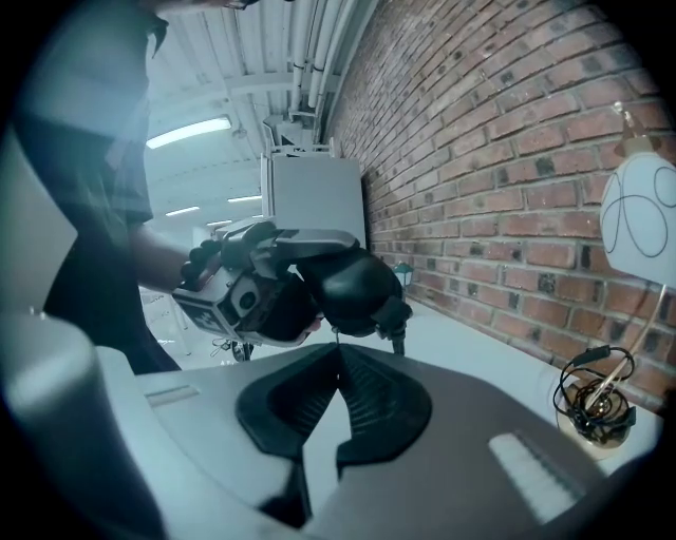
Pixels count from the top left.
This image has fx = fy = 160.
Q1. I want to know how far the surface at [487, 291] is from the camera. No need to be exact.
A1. 33 cm.

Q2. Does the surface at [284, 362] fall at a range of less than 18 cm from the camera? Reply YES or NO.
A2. YES.

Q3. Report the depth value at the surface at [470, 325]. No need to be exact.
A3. 38 cm.

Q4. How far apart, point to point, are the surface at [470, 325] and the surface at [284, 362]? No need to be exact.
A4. 53 cm.

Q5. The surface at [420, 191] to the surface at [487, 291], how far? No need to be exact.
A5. 41 cm.

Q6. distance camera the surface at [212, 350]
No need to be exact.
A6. 138 cm.

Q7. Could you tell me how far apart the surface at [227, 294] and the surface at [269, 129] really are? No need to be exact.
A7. 249 cm.

